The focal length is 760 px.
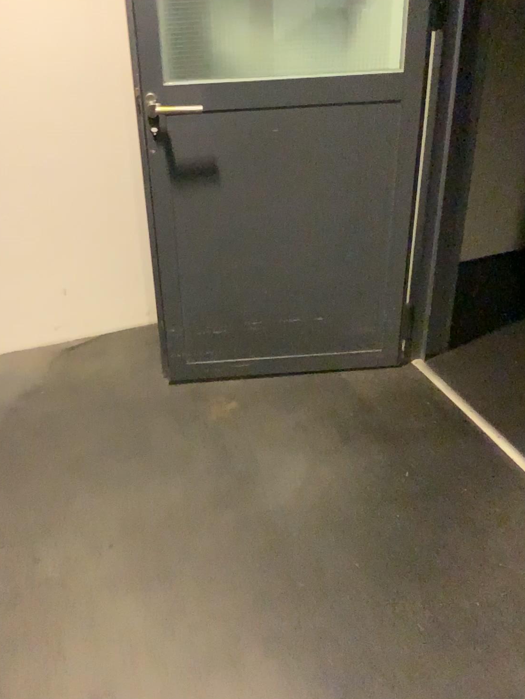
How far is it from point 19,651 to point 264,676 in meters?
0.58

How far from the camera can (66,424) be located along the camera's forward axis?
2567mm

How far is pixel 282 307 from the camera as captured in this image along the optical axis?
8.63ft

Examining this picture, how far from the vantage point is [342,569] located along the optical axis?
1978 mm

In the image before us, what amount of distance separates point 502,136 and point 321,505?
6.67 ft

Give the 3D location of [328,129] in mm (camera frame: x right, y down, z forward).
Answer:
(204, -679, 2335)

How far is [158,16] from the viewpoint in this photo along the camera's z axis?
2.14 metres

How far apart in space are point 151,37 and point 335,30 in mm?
538

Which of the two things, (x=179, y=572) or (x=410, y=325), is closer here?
(x=179, y=572)

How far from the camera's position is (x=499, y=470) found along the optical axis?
2305mm

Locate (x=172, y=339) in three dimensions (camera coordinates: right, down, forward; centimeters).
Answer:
(-32, -4, 265)

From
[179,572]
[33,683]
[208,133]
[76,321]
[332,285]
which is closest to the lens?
[33,683]

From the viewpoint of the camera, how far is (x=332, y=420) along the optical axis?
254 centimetres

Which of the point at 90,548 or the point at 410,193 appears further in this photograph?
the point at 410,193

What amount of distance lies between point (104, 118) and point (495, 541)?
191 centimetres

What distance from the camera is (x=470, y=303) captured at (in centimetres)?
322

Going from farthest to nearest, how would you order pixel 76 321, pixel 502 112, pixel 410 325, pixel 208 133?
pixel 502 112 > pixel 76 321 > pixel 410 325 > pixel 208 133

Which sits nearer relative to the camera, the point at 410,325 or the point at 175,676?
the point at 175,676

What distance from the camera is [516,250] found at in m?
3.64

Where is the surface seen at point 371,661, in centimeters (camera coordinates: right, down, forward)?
(25, 71, 174)

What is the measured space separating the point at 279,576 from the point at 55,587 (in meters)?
0.58

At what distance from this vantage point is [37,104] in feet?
8.52

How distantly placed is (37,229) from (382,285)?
4.24 feet
